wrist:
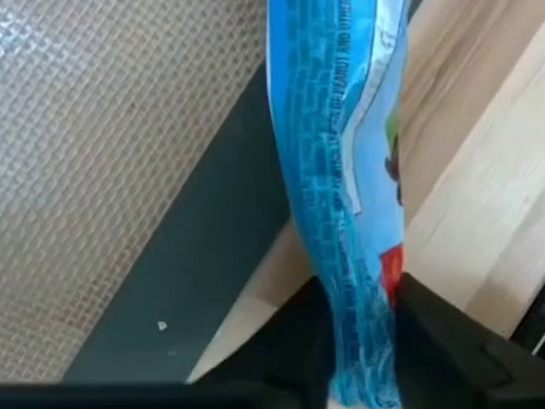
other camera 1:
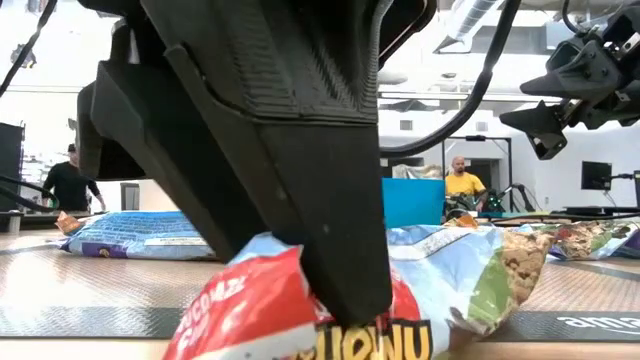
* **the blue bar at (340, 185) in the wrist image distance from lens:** 0.085 m
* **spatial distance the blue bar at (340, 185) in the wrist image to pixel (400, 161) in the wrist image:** 0.045 m
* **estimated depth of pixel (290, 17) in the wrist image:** 0.082 m
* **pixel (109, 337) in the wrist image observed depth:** 0.110 m
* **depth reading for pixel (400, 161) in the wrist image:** 0.124 m
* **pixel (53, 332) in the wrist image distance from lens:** 0.108 m
